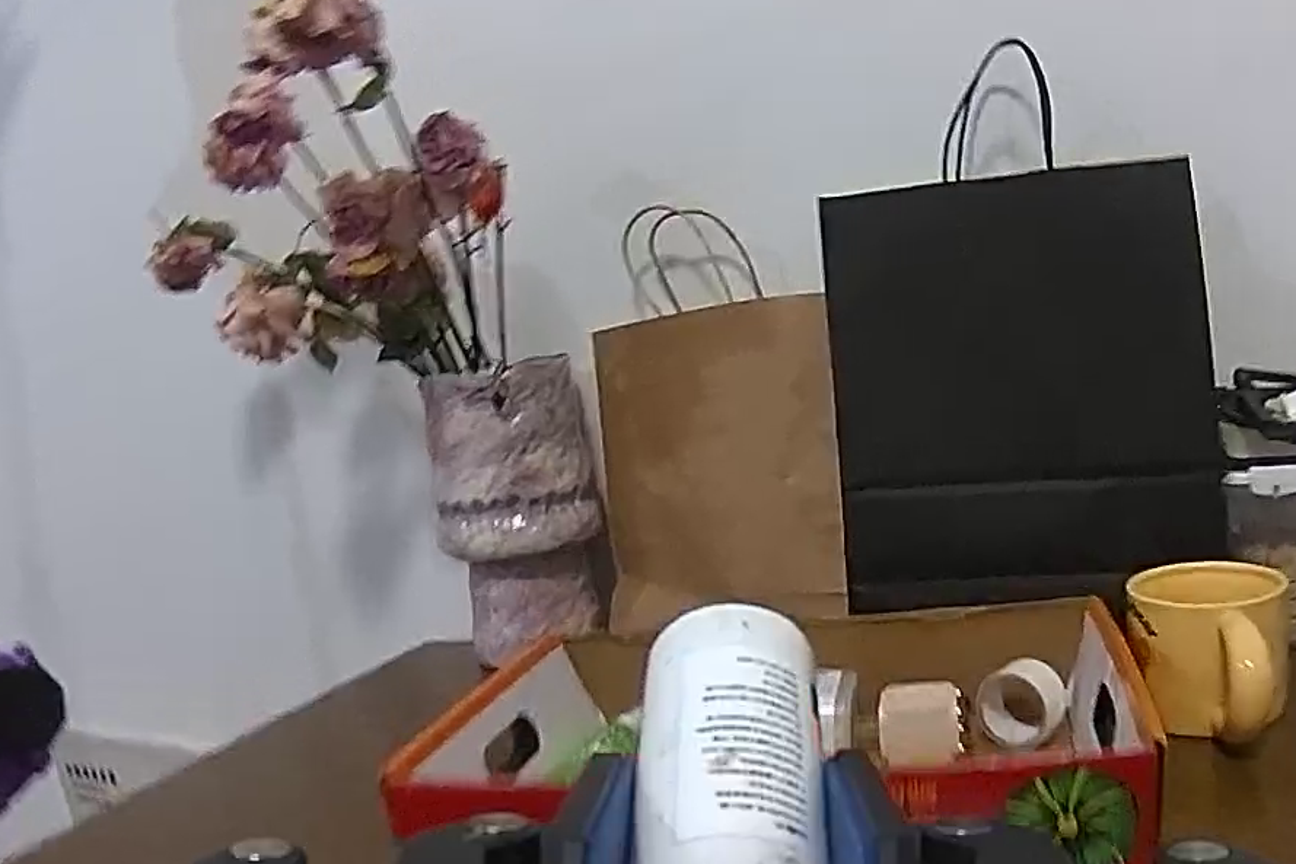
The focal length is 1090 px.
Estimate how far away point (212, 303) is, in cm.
105.2
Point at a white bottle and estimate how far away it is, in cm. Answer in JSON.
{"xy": [729, 774], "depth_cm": 12.8}
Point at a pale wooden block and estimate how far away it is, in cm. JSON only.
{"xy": [919, 719], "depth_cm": 57.2}
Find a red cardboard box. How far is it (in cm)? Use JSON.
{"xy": [1005, 780], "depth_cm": 39.8}
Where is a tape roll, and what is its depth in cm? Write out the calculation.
Location: (1024, 700)
Opposite edges: (974, 705), (1069, 705)
Size in pixels = 1069 - 974 = 95 px
True size ~ 5.3 cm
Distance = focal length * true size / size in pixels = 1090 * 5.3 / 95 = 60.8 cm
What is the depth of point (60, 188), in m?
1.120
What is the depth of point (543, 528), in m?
0.831
